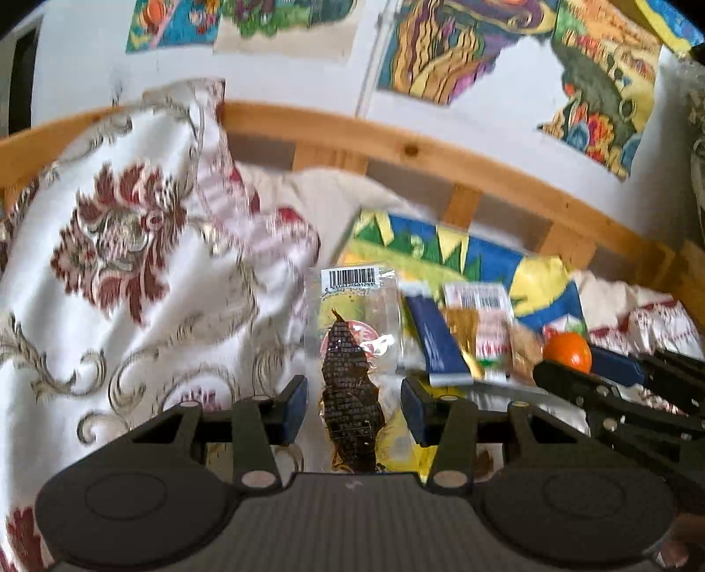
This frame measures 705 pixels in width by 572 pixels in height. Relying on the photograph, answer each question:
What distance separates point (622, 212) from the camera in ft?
1.626

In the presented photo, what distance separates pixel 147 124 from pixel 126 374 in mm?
280

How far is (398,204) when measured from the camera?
0.500 m

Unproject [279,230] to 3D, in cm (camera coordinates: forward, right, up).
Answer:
(37.7, -9.0, 9.0)

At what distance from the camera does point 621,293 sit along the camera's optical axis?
0.445m

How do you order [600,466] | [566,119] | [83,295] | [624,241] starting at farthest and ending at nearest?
[624,241]
[566,119]
[83,295]
[600,466]

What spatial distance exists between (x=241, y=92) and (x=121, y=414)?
1.812 feet

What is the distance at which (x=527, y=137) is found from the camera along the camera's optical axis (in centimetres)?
46.6

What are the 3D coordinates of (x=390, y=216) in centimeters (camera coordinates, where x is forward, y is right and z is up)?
(48.5, 5.5, 13.6)

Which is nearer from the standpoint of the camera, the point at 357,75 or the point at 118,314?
the point at 118,314

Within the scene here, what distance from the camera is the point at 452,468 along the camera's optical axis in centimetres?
6.3

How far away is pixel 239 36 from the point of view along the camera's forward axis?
1.344ft

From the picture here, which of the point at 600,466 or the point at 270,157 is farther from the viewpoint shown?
the point at 270,157

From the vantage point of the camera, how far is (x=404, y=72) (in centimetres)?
43.6

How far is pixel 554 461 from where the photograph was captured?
5.8 centimetres

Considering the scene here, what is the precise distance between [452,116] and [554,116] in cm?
19.8

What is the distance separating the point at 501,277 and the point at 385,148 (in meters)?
0.268

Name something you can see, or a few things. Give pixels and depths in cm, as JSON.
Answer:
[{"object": "dark blue packet", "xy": [436, 348], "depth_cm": 32.2}]
